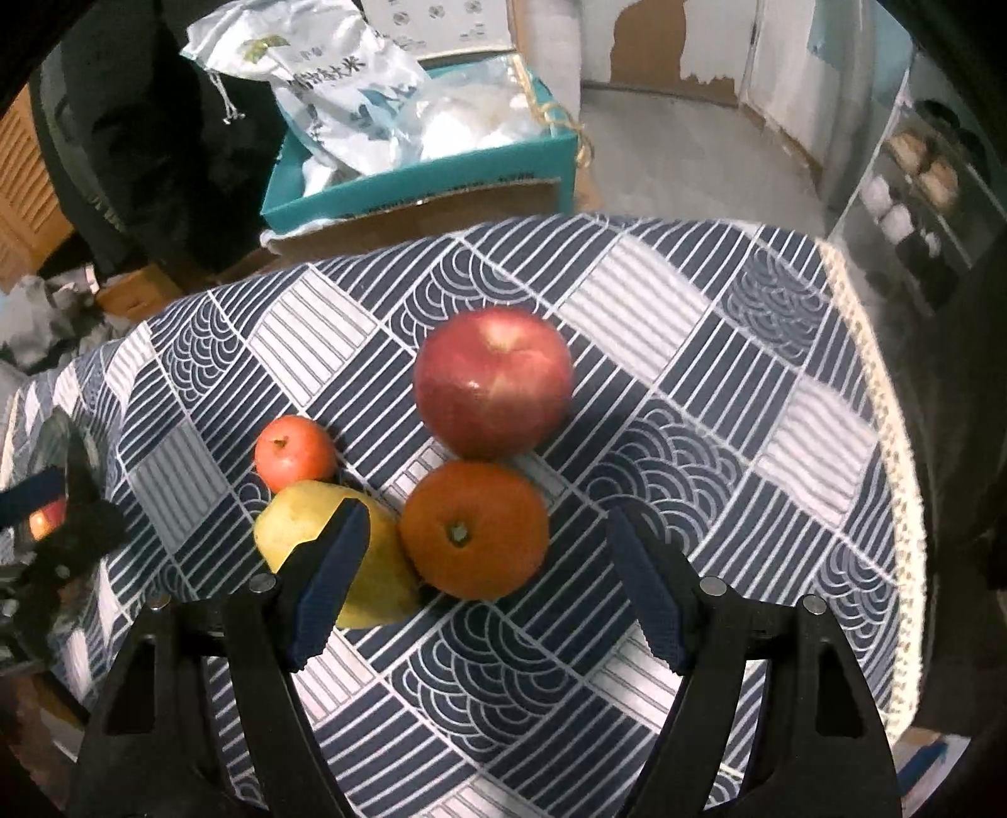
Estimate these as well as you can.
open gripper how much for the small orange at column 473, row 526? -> I'd say 62 mm.
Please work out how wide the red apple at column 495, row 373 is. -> roughly 69 mm
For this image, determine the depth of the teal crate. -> Close to 338 mm.
